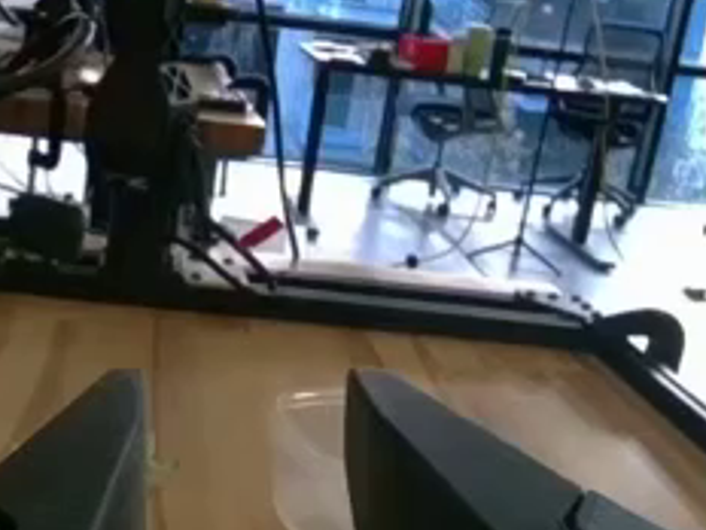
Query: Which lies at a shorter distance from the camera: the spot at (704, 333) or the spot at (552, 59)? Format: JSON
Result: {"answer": "spot at (704, 333)"}
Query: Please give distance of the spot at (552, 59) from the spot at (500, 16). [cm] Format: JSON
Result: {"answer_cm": 30}
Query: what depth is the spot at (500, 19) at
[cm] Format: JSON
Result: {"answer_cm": 452}
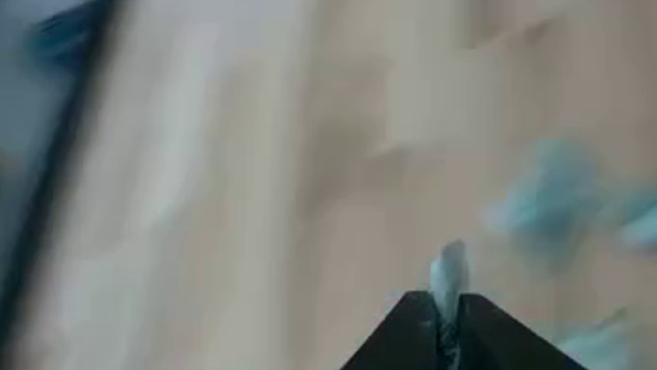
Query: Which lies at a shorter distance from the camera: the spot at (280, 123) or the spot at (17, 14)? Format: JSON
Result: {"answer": "spot at (280, 123)"}
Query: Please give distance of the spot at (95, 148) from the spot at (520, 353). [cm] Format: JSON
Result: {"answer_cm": 42}
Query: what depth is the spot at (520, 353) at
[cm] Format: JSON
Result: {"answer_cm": 8}
